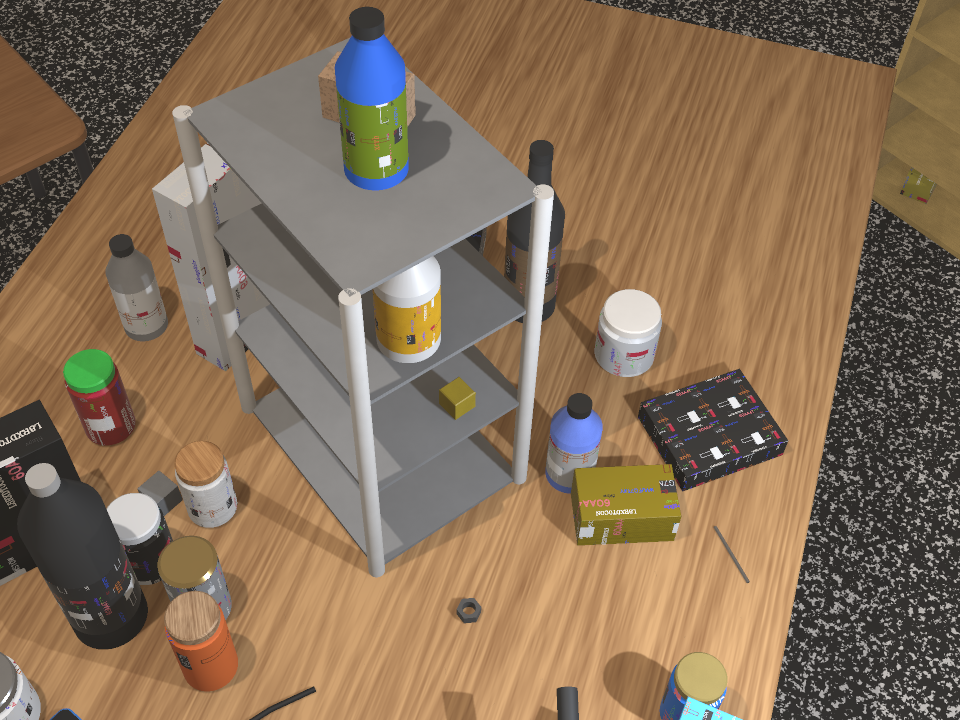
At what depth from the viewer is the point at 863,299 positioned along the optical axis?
8.840 ft

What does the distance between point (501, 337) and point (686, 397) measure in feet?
0.906

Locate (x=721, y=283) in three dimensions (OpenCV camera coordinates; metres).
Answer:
(0.354, -0.112, 1.786)

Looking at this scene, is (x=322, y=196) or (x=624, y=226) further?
(x=624, y=226)

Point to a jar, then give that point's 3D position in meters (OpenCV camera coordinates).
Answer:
(205, 484), at (-0.325, 0.147, 1.443)

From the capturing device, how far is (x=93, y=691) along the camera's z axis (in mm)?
1391

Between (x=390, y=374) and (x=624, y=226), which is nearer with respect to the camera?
(x=390, y=374)

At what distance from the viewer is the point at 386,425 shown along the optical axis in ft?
4.623

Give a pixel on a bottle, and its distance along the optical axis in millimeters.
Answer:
(372,104), 1079 millimeters

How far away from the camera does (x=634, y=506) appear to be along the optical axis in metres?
1.482

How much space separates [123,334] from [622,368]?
0.696 metres

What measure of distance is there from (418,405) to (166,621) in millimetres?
369

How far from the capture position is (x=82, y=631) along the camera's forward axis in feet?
4.553

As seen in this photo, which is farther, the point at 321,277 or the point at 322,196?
the point at 321,277

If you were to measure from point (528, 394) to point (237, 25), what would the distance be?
106.2cm

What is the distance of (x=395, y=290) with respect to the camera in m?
1.168

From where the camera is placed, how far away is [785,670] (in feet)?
7.096

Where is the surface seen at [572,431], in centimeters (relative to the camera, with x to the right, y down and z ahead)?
(11.2, 8.6, 147.1)

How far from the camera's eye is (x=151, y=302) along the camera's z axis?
165.0 cm
